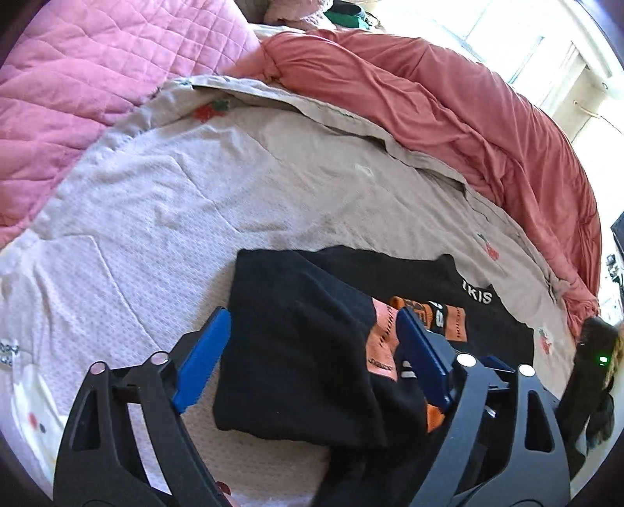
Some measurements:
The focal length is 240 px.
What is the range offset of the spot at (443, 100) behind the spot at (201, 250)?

Estimated 239 mm.

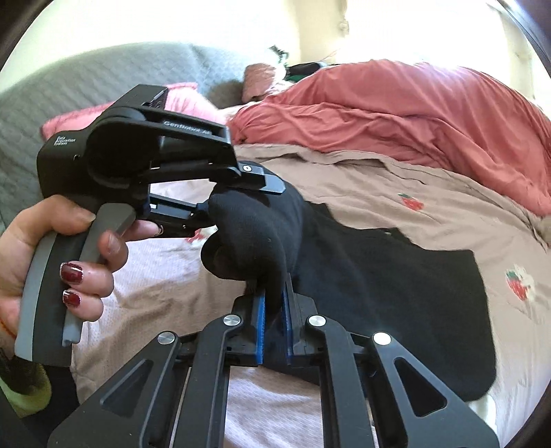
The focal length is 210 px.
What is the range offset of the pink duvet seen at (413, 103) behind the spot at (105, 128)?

Estimated 348 mm.

